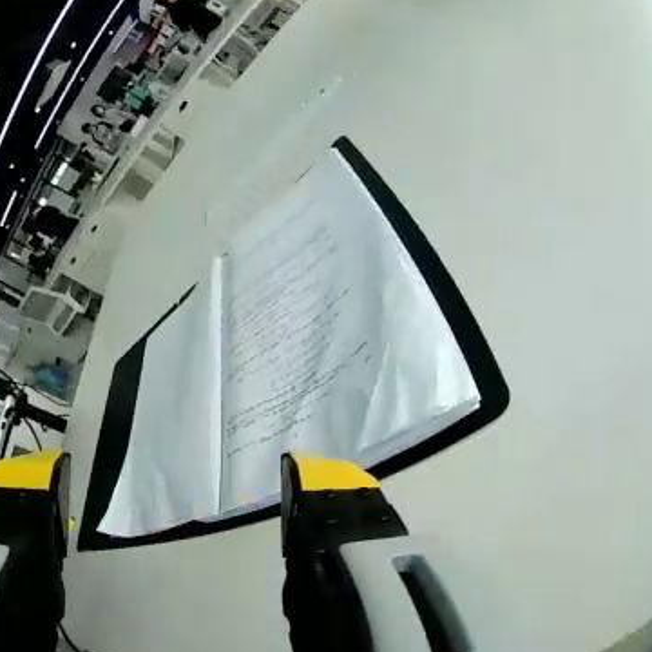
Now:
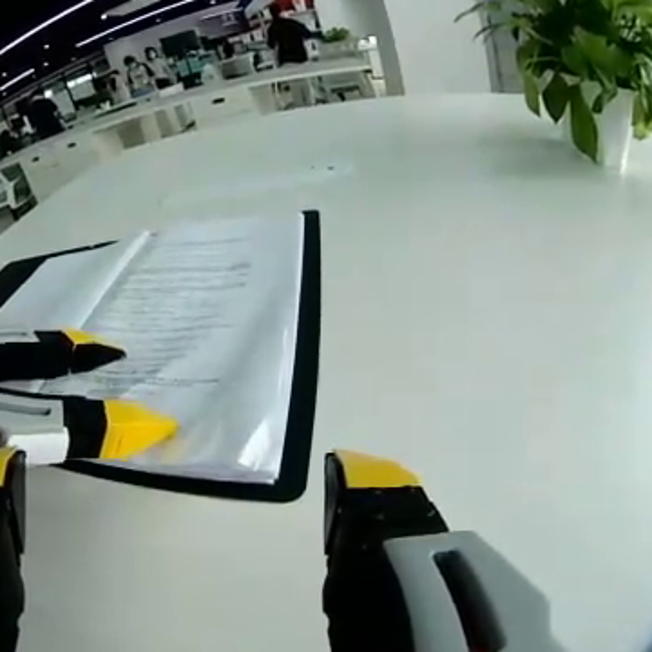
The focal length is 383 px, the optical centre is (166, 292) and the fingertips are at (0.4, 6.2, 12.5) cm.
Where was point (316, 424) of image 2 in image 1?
[481, 327]
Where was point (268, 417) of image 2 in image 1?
[441, 348]
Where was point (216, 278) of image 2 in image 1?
[307, 256]
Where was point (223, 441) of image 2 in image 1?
[411, 397]
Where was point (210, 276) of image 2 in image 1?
[301, 258]
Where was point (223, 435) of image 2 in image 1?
[409, 392]
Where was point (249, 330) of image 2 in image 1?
[366, 282]
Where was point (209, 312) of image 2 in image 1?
[322, 291]
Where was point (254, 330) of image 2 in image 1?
[372, 279]
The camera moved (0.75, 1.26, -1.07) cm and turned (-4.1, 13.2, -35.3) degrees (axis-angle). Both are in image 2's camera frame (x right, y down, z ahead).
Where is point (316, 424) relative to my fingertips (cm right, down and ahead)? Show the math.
Same point in image 1: (481, 327)
Lens distortion: too large to triangulate
Estimated depth: about 18.9 cm
Right of the camera: about 8.2 cm
Down from the camera: about 7.2 cm
Offset = (right, down, depth) - fingertips = (8.2, 7.2, 18.9) - (0.4, 6.2, 12.5) = (7.8, 1.0, 6.4) cm
Between the fingers? no
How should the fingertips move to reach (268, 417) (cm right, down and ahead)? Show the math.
Same point in image 1: (441, 348)
Lens distortion: too large to triangulate
Estimated depth: about 19.1 cm
Right of the camera: about 5.5 cm
Down from the camera: about 6.6 cm
Offset = (right, down, depth) - fingertips = (5.5, 6.6, 19.1) - (0.4, 6.2, 12.5) = (5.1, 0.4, 6.6) cm
Between the fingers? no
